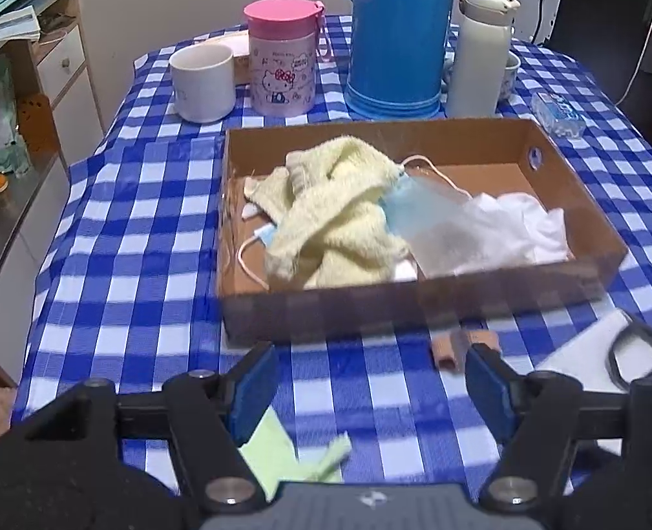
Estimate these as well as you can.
Q1. What's the front-to-back distance from point (138, 185) to point (92, 79), relative to the camera (centimetres)? No need to be exact. Format: JSON
A1. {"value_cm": 76}

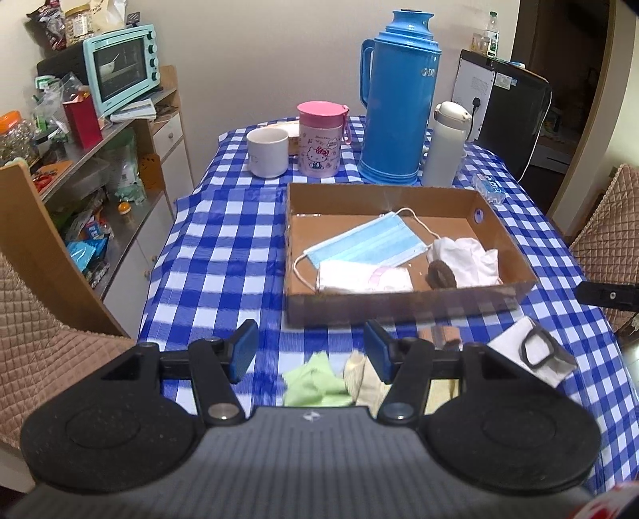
Q2. What's the front-to-back distance from point (540, 230) to point (489, 66), relative to the camera (centimetres)? No need to be exact. Format: JSON
A2. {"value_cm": 25}

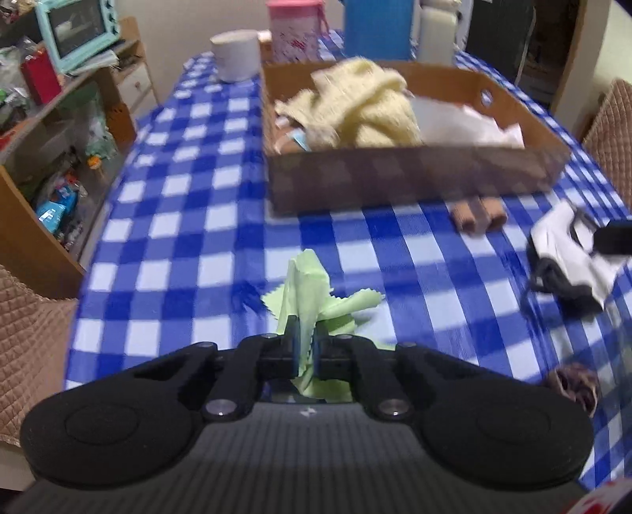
Q3. What's the front-to-back distance from point (271, 8) to point (69, 261), relative to the camera (centimetres)? No need to be exact. Format: JSON
A3. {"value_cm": 21}

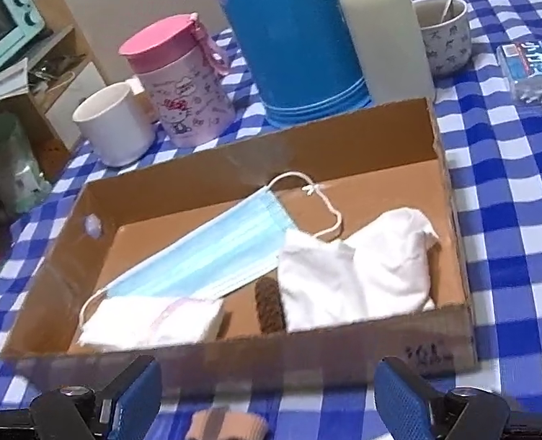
Q4. What's the front-to-back distance from point (255, 382) to point (50, 29), relative to the camera (centimetres)? No need to be exact. Format: JSON
A4. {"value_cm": 102}

